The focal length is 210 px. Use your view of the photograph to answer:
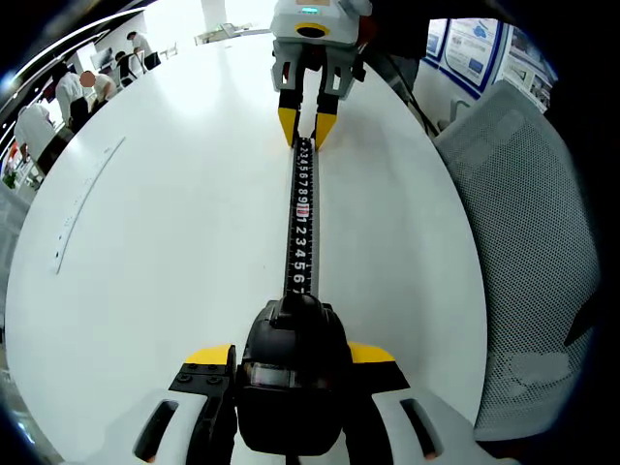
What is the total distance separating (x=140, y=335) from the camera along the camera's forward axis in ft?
0.439

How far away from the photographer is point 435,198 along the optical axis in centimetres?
20.2

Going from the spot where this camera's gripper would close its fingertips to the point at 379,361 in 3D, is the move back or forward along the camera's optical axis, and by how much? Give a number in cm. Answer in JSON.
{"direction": "back", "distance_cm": 3.7}

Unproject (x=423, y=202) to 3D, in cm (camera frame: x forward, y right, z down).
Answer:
(19.8, 14.2, -4.9)

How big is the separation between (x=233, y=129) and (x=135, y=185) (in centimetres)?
16.0

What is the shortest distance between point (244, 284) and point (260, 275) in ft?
0.047

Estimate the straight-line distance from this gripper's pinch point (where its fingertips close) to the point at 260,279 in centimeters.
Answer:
6.5

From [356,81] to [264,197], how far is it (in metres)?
0.393

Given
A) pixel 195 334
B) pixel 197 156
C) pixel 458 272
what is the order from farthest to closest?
pixel 197 156 → pixel 458 272 → pixel 195 334

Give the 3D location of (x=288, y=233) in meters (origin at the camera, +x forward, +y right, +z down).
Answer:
(0.177, -0.009, -0.011)

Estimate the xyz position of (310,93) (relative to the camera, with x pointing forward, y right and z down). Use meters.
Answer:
(0.298, 0.021, -0.278)

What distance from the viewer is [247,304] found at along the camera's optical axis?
0.152 meters

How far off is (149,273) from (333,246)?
175 millimetres

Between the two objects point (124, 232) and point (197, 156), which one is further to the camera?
point (197, 156)

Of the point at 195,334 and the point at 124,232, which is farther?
the point at 124,232

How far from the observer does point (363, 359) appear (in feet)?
0.268

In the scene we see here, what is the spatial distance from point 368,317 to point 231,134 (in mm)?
271

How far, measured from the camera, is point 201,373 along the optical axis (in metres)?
0.071

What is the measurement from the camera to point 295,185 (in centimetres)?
19.3

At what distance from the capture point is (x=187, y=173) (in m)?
0.210

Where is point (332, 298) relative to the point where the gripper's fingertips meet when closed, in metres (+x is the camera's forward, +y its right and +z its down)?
(0.040, 0.023, -0.018)

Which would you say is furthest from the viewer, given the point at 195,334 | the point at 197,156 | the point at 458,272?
the point at 197,156

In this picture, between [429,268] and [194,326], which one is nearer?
[194,326]

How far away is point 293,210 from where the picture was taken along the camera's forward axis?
18.2 centimetres

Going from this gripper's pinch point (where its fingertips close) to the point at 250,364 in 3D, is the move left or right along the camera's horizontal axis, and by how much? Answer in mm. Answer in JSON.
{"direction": "left", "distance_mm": 22}

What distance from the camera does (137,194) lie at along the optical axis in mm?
200

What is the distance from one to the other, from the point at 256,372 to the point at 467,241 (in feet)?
0.811
